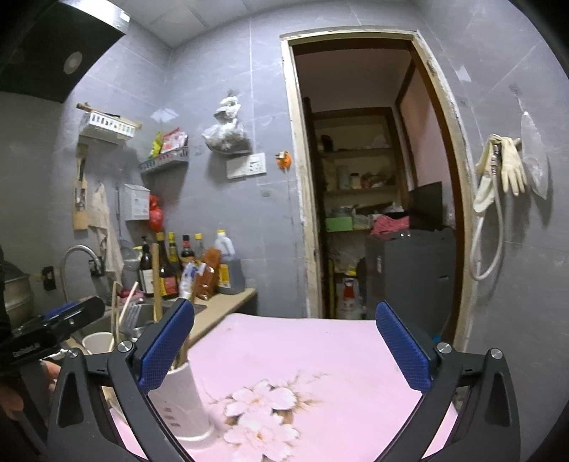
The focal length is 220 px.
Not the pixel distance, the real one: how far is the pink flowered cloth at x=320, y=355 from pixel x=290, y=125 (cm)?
81.2 centimeters
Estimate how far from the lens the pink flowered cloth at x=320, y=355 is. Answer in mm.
369 millimeters
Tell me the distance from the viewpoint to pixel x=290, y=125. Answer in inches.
31.8 inches
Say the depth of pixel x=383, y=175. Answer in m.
1.902 meters
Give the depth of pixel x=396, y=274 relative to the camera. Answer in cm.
106.6 centimeters
